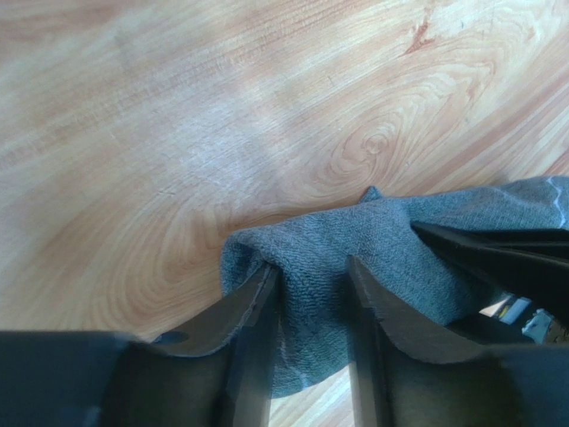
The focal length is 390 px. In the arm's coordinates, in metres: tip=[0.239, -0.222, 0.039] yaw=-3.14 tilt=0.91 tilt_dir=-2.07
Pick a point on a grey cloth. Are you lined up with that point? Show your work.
Grey cloth: pixel (306, 245)
Spot straight below the gripper: (313, 266)
Gap right in the picture ≈ -0.003 m
Gap up in the picture ≈ 0.009 m
Picture right, in the arm's axes = (cos(yaw), sin(yaw)) = (cos(-3.14), sin(-3.14)) = (-1.000, -0.002)
Picture up, in the arm's axes = (-sin(yaw), cos(yaw)) = (0.002, -1.000)
Move = gap right × picture right + gap up × picture up = -0.003 × (-1.000, -0.002) + 0.009 × (0.002, -1.000) = (0.003, -0.009) m
Goal = tip + move = (0.239, -0.222) + (0.003, -0.009) = (0.242, -0.231) m
Distance to move = √(0.003² + (-0.009)²) = 0.009 m
Lined up (within 0.02 m)? 0.009 < 0.02, so yes
